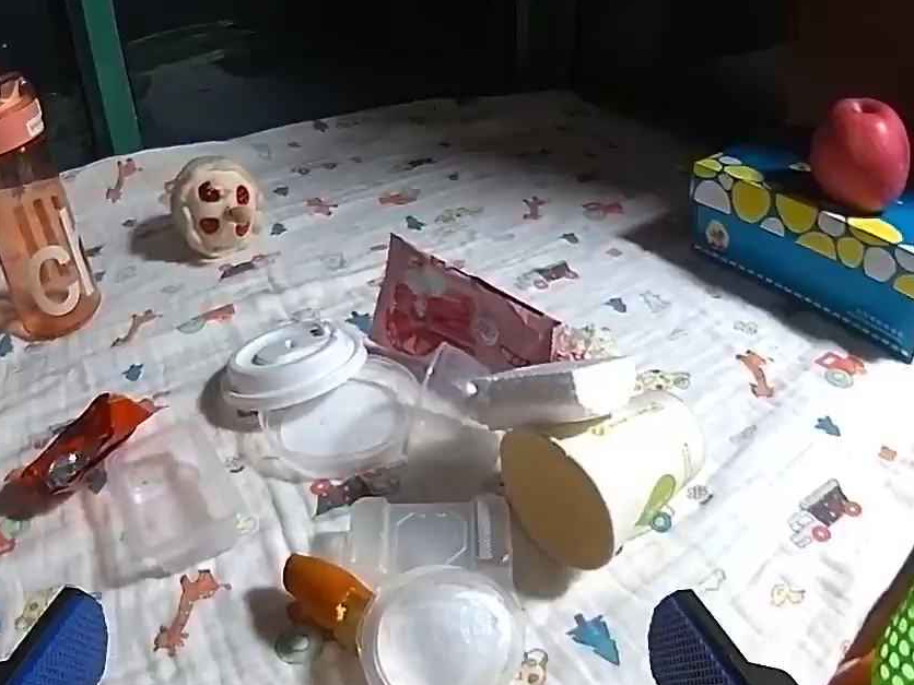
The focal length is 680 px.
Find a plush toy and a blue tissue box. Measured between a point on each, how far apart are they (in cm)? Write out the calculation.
Plush toy: at (218, 200), depth ≈ 54.3 cm
Blue tissue box: at (879, 273), depth ≈ 36.9 cm
Offset in the image plane ≈ 49.2 cm
Depth offset = 54.3 - 36.9 = 17.4 cm
Straight-line distance = √(offset in the image plane² + depth offset²) = √(49.2² + 17.4²) = 52.2 cm
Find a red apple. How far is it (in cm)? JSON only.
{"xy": [862, 155], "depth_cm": 35.7}
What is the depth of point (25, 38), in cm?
56.2
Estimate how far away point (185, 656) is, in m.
0.285
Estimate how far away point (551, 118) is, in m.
0.814
